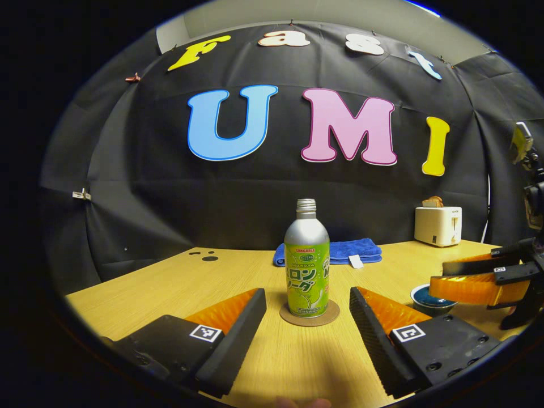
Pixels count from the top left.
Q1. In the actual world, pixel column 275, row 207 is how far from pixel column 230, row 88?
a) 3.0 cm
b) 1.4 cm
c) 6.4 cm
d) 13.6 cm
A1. d

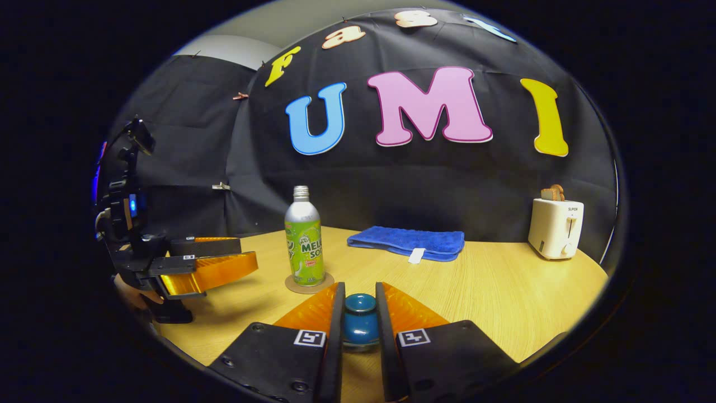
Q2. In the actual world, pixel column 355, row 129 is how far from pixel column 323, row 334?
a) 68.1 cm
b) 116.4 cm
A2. a

